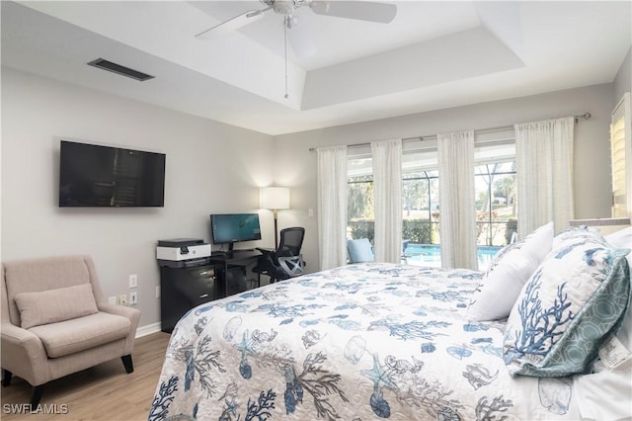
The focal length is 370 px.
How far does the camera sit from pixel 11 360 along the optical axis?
8.02ft

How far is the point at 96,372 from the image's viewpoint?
2.91 metres

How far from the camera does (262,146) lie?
213 inches

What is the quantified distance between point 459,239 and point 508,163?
98 cm

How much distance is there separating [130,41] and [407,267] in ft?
8.81

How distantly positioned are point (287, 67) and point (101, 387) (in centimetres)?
331

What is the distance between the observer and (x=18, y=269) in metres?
2.77

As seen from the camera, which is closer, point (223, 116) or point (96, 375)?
point (96, 375)

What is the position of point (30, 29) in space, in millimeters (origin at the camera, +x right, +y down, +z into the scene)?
(-1825, -1157, 2346)

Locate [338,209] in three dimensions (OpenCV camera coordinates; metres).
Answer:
(0.30, -0.02, 5.01)

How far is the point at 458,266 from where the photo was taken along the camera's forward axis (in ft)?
13.6

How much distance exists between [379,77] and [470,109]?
118 centimetres

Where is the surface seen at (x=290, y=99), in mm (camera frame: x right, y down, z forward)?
(-280, -1234, 4082)

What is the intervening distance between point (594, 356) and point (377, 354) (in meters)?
0.64

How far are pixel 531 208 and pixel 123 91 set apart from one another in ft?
13.8

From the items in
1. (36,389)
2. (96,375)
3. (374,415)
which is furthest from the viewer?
(96,375)

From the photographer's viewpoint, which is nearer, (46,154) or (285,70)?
(46,154)

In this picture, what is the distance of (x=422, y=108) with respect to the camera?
168 inches

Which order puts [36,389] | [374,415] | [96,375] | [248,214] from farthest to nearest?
[248,214] → [96,375] → [36,389] → [374,415]

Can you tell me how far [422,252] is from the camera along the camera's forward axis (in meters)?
4.61

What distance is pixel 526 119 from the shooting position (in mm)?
3838

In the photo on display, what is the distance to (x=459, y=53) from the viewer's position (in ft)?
10.8
